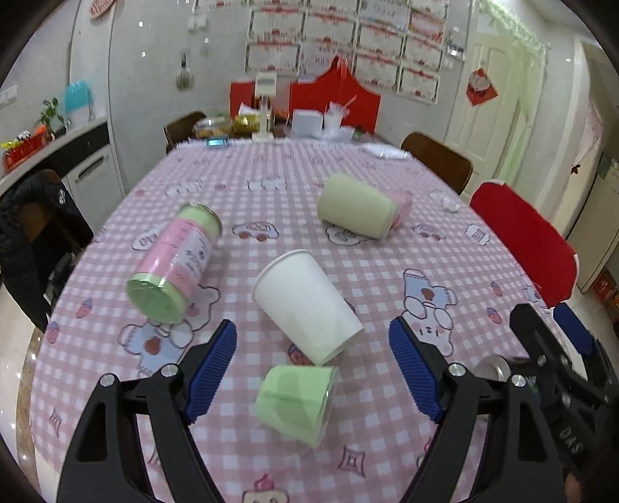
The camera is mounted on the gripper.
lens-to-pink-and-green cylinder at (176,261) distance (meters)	0.19
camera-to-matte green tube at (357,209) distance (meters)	0.31
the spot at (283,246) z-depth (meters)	0.32
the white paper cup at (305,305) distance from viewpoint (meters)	0.18
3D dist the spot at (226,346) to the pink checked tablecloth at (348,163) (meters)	0.60
